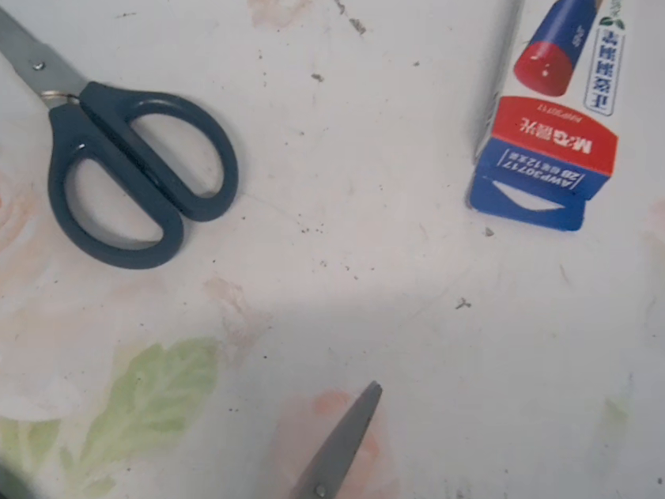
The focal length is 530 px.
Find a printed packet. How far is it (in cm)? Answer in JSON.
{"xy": [548, 149], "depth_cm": 20.1}
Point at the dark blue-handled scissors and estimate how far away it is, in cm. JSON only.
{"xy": [94, 110], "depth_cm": 20.1}
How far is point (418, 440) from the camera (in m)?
0.182
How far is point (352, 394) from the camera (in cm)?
18.4
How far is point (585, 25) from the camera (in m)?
0.219
